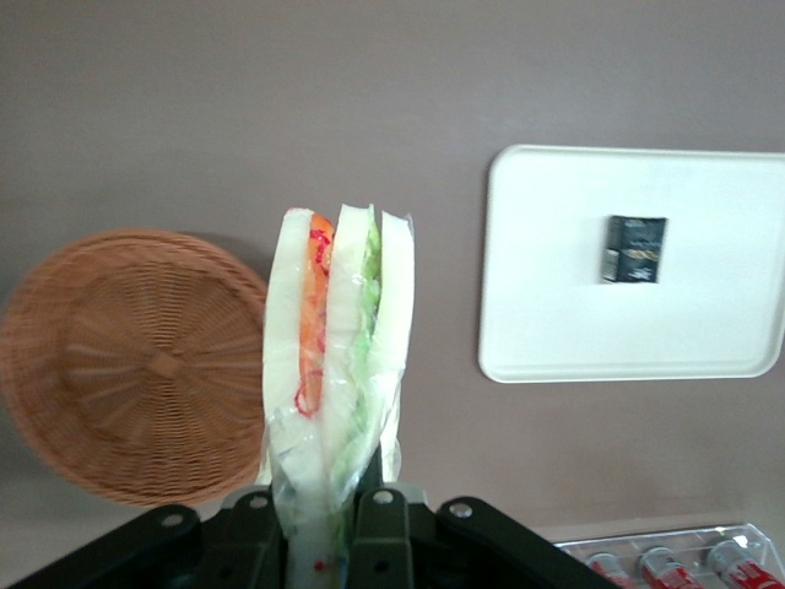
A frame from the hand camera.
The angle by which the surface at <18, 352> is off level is 62 degrees.
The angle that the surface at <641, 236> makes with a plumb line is 85 degrees.
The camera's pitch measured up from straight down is 13 degrees.
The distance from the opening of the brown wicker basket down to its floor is 5.0 cm.
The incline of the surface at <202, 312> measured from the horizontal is 4 degrees.
